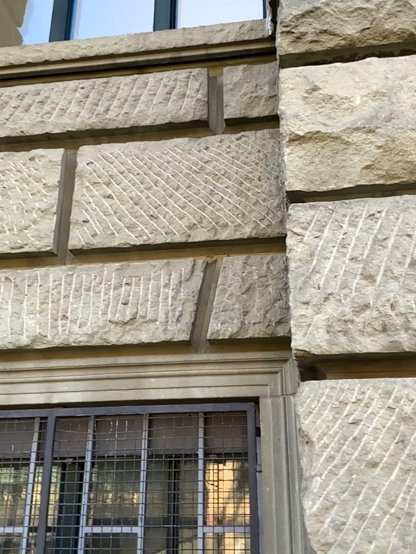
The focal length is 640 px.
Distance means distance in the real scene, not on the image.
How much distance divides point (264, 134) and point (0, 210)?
104 centimetres

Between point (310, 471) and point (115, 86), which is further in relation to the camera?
point (115, 86)

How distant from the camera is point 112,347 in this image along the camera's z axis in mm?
2202

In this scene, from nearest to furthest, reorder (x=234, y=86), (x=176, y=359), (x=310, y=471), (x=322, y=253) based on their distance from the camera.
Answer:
(x=310, y=471)
(x=322, y=253)
(x=176, y=359)
(x=234, y=86)

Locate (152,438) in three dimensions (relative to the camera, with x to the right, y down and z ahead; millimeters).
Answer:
(-191, 552, 2261)

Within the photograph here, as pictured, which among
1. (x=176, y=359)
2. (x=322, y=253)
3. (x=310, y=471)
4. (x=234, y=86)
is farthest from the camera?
(x=234, y=86)

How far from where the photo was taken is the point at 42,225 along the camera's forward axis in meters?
2.39

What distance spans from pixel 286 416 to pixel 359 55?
119cm

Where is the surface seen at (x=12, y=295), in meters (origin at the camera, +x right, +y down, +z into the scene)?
(-0.69, 0.06, 2.30)

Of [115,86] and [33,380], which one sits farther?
[115,86]

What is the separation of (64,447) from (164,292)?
2.09 feet

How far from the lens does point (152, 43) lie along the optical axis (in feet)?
8.53

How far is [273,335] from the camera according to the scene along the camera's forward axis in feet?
6.90

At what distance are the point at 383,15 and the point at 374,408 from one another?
124cm

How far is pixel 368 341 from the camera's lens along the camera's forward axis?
1.65m

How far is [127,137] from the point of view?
97.2 inches

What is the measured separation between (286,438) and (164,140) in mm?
1169

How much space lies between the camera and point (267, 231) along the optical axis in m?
2.23

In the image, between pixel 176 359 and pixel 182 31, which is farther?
pixel 182 31

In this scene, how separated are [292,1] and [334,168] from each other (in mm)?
664

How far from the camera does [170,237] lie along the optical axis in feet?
7.48

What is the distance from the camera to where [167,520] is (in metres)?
2.25

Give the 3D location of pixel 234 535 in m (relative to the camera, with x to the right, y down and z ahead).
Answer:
(0.09, 0.88, 2.27)
